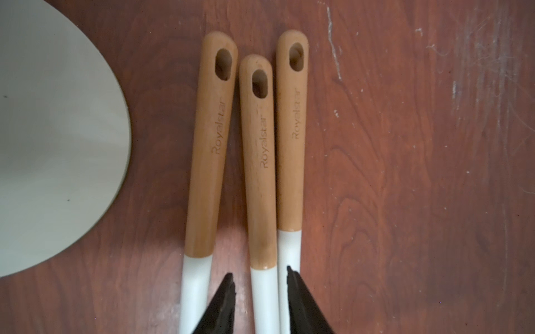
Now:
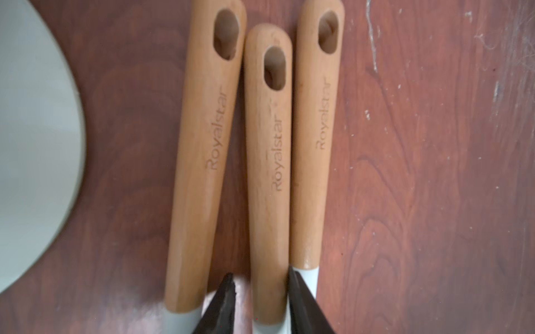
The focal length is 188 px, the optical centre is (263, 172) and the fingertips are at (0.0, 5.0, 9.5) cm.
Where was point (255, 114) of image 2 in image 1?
[247, 114]
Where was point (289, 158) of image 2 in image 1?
[273, 145]
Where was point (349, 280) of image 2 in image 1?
[331, 249]
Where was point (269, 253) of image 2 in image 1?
[260, 213]
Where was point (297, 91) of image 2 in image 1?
[277, 98]
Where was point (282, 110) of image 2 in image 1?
[266, 111]
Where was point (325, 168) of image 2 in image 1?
[301, 152]
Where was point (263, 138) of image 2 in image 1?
[253, 131]
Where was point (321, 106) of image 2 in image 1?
[294, 107]
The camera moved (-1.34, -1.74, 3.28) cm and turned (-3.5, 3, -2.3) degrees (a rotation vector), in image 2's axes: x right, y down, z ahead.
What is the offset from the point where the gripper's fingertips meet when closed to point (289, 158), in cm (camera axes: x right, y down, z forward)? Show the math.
Match in image 1: (273, 145)
Lens distortion: small
Without the rotation = (273, 145) rotated by (3.5, -3, 2.3) degrees = (265, 133)
Parallax in y = 133 - 158 = -25 px
Pixels from centre = 133 - 172 = -39 px
Depth = (focal length * move down - pixels from centre * move ahead) / parallax = (188 * (-1.74) - (-39) * 3.28) / (-25) = (-327.12 - (-127.92)) / (-25) = -199.2 / (-25) = 8.0 cm
Right of the camera = (x - centre x) * depth / focal length = (289 - 263) * 8.0 / 188 = 1.1 cm
Down from the camera = (y - centre y) * depth / focal length = (158 - 172) * 8.0 / 188 = -0.6 cm
From the fingertips = (right, down, depth) - fingertips = (1.1, -0.6, 8.0) - (0.0, 5.0, 9.5) = (1.1, -5.6, -1.5) cm
Between the fingers? no
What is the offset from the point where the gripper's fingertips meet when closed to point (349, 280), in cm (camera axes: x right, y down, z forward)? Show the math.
Match in image 1: (331, 249)
Lens distortion: small
Without the rotation = (331, 249) rotated by (3.5, -3, 2.3) degrees = (316, 237)
Parallax in y = 237 - 280 = -43 px
Pixels from centre = 237 - 172 = 65 px
Depth = (focal length * move down - pixels from centre * move ahead) / parallax = (188 * (-1.74) - 65 * 3.28) / (-43) = (-327.12 - 213.2) / (-43) = -540.32 / (-43) = 12.6 cm
Right of the camera ≈ 5.8 cm
Down from the camera ≈ 6.8 cm
From the fingertips = (right, down, depth) - fingertips = (5.8, 6.8, 12.6) - (0.0, 5.0, 9.5) = (5.8, 1.8, 3.1) cm
Between the fingers? no
